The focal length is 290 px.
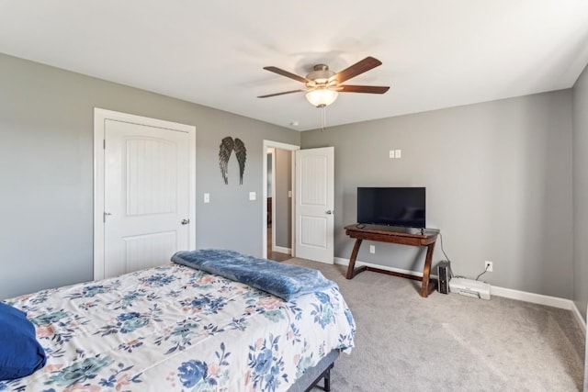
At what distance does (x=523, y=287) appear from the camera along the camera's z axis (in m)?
3.33

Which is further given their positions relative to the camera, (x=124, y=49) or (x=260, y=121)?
(x=260, y=121)

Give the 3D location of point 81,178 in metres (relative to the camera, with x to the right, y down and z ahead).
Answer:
(-1.98, -0.16, 2.69)

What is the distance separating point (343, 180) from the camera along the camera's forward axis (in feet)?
15.7

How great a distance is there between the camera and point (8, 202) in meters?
2.32

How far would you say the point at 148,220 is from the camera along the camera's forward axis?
3188mm

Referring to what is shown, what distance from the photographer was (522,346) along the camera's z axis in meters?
2.37

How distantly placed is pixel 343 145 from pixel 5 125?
13.0 feet

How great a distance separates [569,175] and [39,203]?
16.8 feet

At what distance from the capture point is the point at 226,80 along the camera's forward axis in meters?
2.83

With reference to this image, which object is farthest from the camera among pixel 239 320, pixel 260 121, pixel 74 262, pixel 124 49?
pixel 260 121

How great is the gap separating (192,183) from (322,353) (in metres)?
2.61

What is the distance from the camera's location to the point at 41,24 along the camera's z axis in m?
1.89

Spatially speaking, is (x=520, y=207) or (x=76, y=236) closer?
(x=76, y=236)

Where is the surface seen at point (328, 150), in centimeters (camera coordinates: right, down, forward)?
(56, -75, 473)

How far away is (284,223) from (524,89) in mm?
4061

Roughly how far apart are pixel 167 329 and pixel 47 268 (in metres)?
1.97

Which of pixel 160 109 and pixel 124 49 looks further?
pixel 160 109

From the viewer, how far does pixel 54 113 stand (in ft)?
8.30

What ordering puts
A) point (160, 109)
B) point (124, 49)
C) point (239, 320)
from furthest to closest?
point (160, 109) > point (124, 49) > point (239, 320)

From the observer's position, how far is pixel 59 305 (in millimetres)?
1591

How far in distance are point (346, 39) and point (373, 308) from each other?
8.54 ft

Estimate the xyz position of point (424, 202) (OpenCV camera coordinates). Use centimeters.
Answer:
(168, 8, 371)
